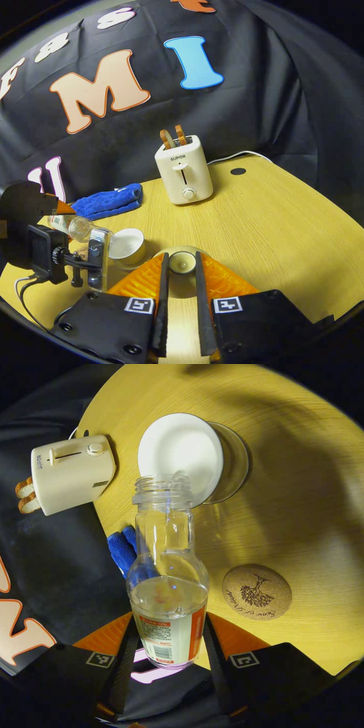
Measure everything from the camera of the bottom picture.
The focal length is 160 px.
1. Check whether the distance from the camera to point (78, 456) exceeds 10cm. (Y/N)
Y
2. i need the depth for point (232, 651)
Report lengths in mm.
74mm.
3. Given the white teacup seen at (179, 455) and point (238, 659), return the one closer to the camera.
It looks like point (238, 659) is nearer.
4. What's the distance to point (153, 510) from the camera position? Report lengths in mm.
About 88mm.
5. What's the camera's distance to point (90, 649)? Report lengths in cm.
The camera is 6.7cm from point (90, 649).
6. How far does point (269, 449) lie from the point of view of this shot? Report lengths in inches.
Maybe 3.7in.
